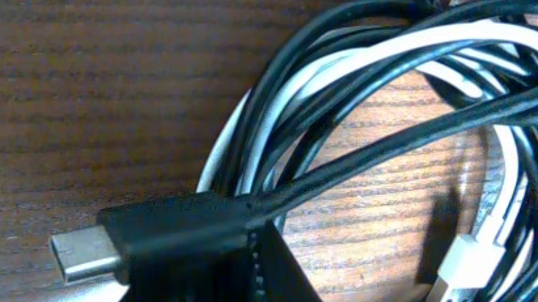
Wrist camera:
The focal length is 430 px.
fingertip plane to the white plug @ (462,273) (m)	0.012
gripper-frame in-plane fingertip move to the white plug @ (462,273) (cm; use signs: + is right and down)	6.7, 2.4
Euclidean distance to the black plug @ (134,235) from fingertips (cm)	3.4
